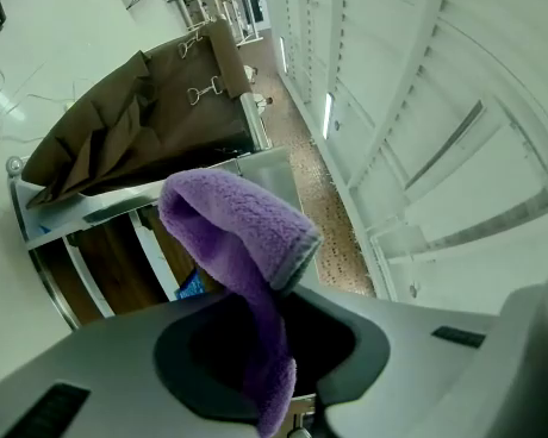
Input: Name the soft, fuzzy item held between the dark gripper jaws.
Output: A purple cloth
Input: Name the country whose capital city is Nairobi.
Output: Nairobi is the capital of Kenya.
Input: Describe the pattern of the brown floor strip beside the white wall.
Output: Speckled
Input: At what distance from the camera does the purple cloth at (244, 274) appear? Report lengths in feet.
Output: About 0.3 feet
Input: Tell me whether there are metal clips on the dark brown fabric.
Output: Yes, there are
